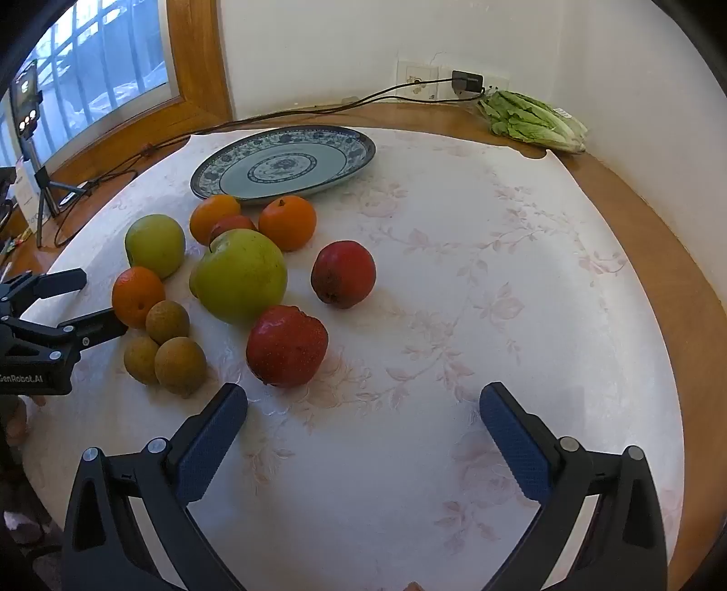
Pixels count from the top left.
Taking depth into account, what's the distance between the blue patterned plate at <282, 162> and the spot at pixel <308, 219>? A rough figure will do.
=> Close to 13 cm.
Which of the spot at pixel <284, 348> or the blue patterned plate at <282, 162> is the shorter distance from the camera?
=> The spot at pixel <284, 348>.
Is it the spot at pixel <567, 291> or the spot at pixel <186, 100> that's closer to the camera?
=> I'd say the spot at pixel <567, 291>.
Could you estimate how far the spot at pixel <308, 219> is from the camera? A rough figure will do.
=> About 16 cm.
